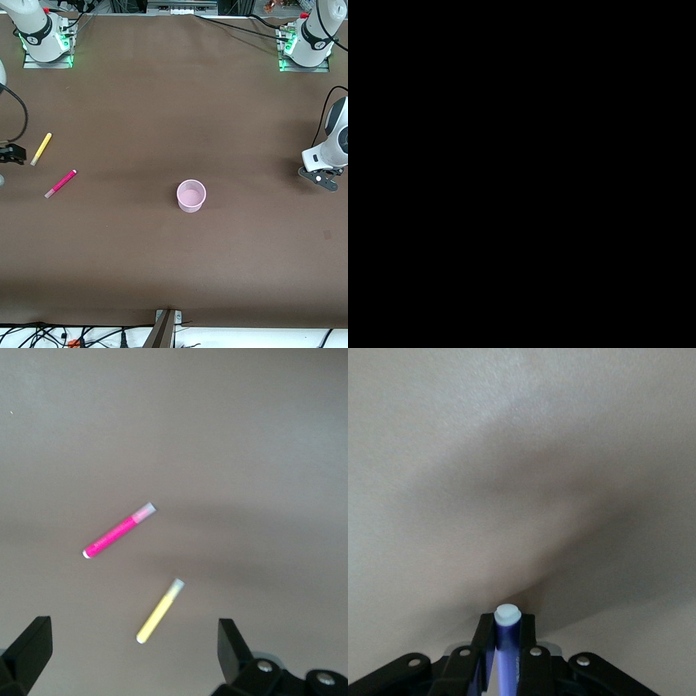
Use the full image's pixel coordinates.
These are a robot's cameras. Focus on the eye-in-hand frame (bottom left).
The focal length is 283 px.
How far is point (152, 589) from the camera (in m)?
0.471
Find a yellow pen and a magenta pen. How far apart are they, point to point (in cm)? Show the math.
Yellow pen: at (159, 610), depth ≈ 47.8 cm
Magenta pen: at (119, 531), depth ≈ 43.6 cm
Difference in the image plane ≈ 14.8 cm
Depth difference = 47.8 - 43.6 = 4.2 cm
Total distance = √(difference in the image plane² + depth difference²) = √(14.8² + 4.2²) = 15.4 cm
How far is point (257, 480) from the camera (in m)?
0.432
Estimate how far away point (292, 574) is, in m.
0.474
